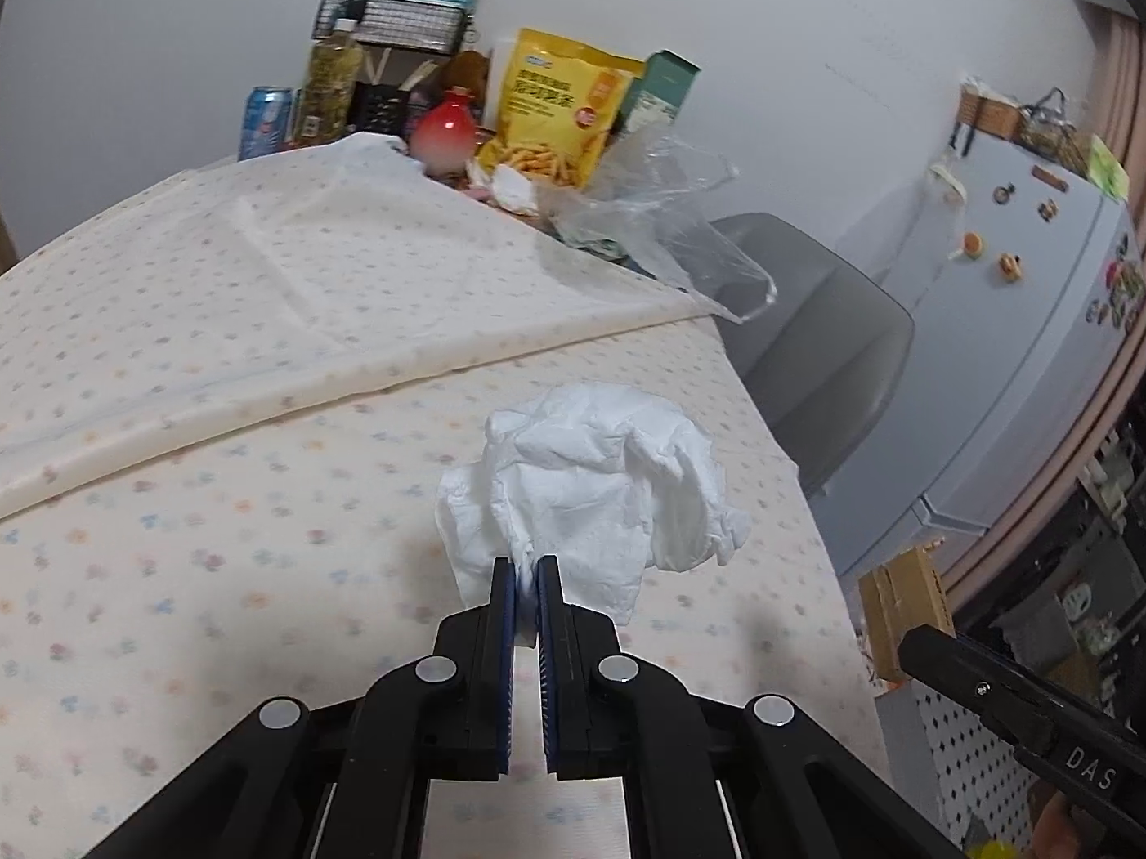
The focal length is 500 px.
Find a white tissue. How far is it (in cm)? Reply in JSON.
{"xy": [604, 477], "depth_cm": 11.5}
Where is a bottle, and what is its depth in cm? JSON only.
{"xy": [440, 141], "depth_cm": 64.1}
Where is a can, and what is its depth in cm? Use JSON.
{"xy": [268, 108], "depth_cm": 47.5}
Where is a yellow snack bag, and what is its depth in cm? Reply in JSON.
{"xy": [563, 90], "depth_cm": 63.1}
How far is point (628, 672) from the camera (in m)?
0.077
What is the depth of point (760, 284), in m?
0.492
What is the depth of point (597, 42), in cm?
73.5
